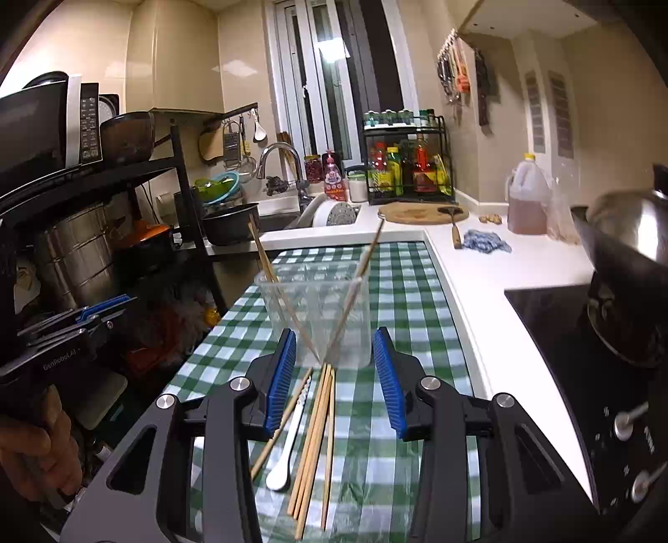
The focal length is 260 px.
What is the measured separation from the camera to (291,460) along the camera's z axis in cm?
24.2

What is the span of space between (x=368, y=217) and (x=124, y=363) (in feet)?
3.39

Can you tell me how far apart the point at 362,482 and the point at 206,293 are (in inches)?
39.30

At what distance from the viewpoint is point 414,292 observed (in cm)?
54.2

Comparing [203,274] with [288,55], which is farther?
[288,55]

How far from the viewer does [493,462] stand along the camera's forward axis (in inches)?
1.81

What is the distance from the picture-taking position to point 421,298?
52.0 centimetres

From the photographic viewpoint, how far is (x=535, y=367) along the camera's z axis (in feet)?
0.77

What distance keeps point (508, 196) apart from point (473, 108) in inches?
12.91

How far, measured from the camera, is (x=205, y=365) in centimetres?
40.7

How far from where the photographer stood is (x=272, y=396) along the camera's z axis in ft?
0.25

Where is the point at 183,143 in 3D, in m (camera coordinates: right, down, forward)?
(-0.873, -0.752, 1.159)

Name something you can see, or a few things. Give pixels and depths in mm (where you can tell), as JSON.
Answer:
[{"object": "clear plastic cup", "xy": [316, 309]}, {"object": "checked counter", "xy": [401, 301], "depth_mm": 520}]

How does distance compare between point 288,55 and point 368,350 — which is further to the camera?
point 288,55

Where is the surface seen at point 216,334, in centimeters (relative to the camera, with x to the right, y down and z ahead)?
(-24.8, 13.0, 49.4)

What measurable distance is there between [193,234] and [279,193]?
50.7cm

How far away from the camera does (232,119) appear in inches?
48.50

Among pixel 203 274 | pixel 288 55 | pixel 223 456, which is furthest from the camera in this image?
pixel 288 55
